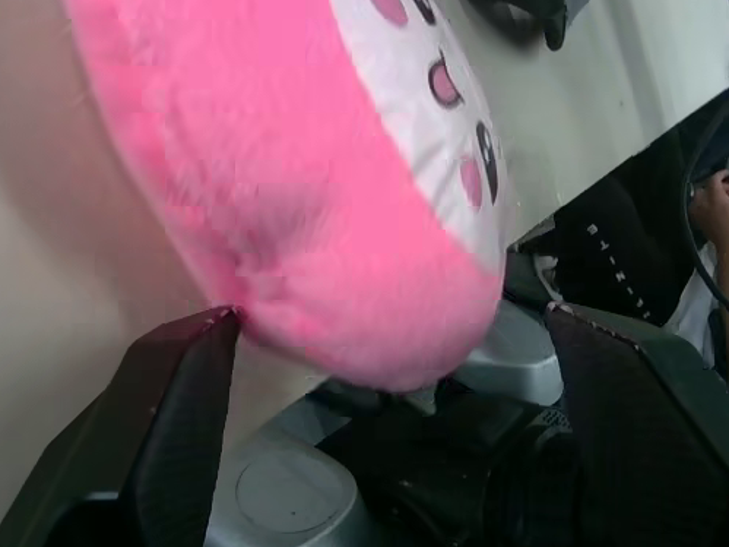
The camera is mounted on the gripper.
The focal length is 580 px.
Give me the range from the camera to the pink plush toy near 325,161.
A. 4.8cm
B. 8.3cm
B
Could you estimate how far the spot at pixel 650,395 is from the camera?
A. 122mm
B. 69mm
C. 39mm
B
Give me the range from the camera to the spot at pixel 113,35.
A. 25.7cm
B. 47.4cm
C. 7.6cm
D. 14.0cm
C
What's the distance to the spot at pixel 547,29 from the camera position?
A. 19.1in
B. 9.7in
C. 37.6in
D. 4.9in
B
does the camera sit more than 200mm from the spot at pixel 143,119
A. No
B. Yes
A
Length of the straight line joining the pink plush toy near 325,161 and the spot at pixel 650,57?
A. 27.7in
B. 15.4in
B
